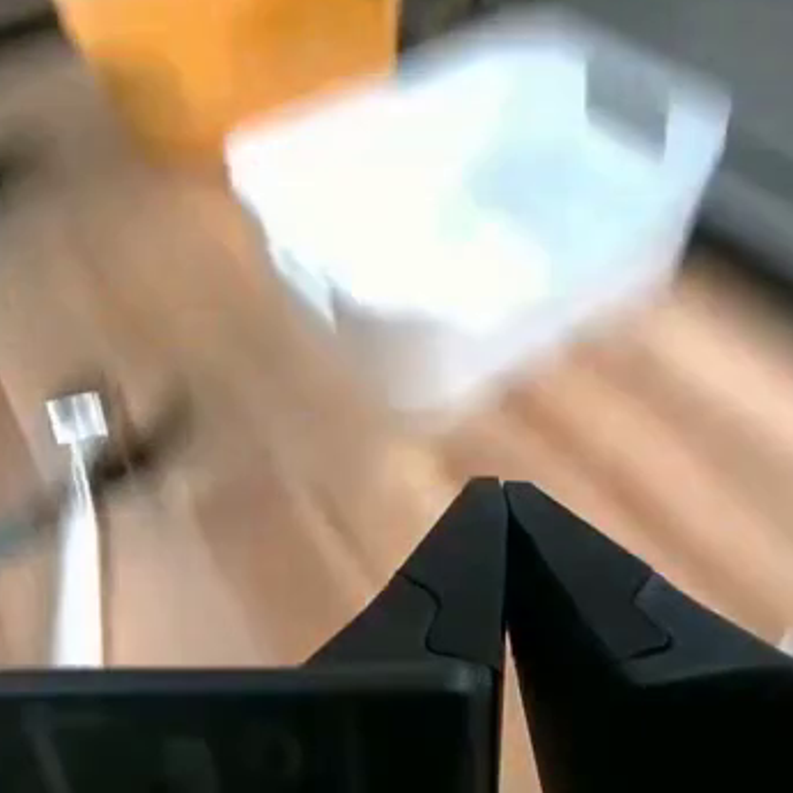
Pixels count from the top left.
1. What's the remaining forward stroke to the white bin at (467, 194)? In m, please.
In the gripper's forward direction, the gap from the tips to the white bin at (467, 194) measures 0.327 meters.
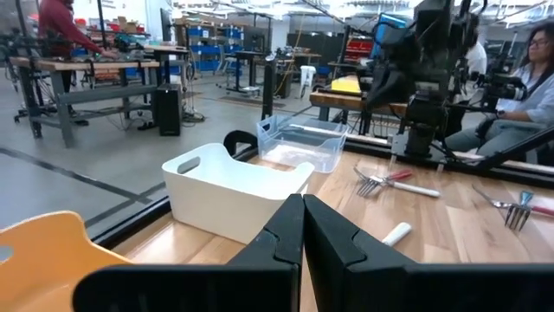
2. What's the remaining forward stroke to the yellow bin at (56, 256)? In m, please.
In the gripper's forward direction, the gap from the tips to the yellow bin at (56, 256) measures 0.129 meters.
